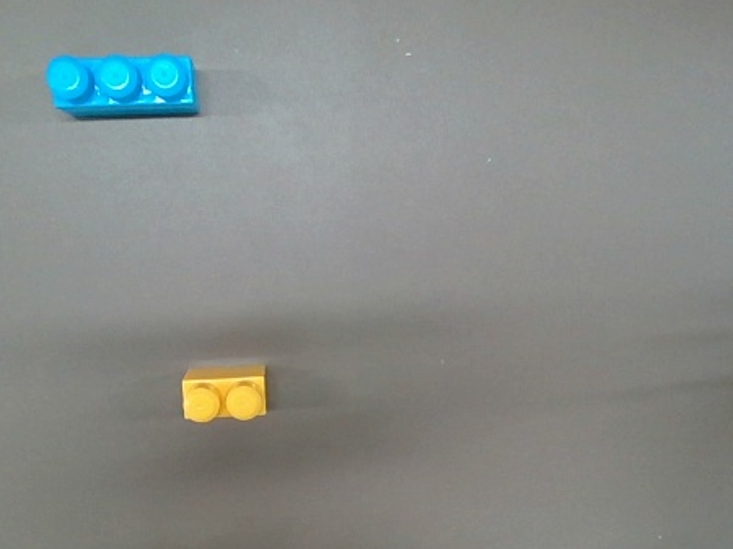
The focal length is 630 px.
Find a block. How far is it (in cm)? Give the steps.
Location: (111, 87)
Opposite edges: (49, 87), (194, 85)
Apparent size = sqrt((194 - 49)**2 + (87 - 85)**2) = 145 px
Physical size ~ 9.4 cm
Depth = focal length * physical size / apparent size = 630 * 9.4 / 145 = 40.8 cm
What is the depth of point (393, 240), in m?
0.506
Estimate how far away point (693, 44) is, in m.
0.494
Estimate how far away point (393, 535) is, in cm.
56.3
